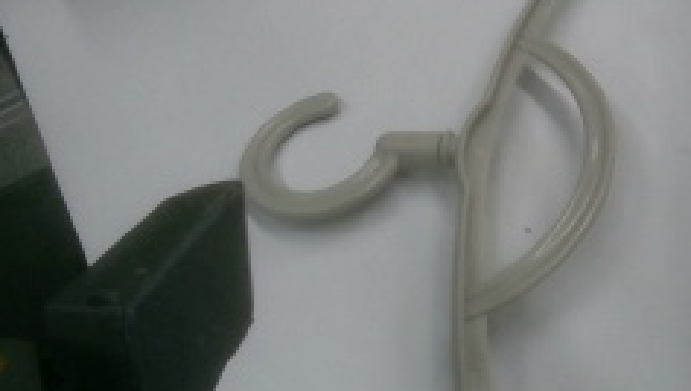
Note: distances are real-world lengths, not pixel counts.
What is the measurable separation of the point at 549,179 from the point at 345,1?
13.6cm

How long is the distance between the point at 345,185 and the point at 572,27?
12.4 cm

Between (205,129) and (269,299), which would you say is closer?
(269,299)

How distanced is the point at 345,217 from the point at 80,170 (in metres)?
0.11

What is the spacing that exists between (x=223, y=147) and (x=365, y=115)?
0.06 metres

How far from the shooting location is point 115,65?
11.81 inches

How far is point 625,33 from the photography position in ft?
0.82

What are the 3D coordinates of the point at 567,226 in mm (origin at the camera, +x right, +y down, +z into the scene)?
(69, 10, 191)

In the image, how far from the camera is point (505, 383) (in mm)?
183

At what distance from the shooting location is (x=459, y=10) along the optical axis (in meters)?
0.28

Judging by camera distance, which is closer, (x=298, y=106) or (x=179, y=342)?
(x=179, y=342)

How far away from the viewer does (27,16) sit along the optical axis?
335 millimetres

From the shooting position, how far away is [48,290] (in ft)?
1.04

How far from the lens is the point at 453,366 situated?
189mm

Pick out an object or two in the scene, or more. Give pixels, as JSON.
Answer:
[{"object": "hanger", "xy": [567, 188]}]

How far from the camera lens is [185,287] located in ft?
0.27

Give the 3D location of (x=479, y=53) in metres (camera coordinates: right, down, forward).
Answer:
(0.057, -0.060, 0.261)

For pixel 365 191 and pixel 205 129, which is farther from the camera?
pixel 205 129
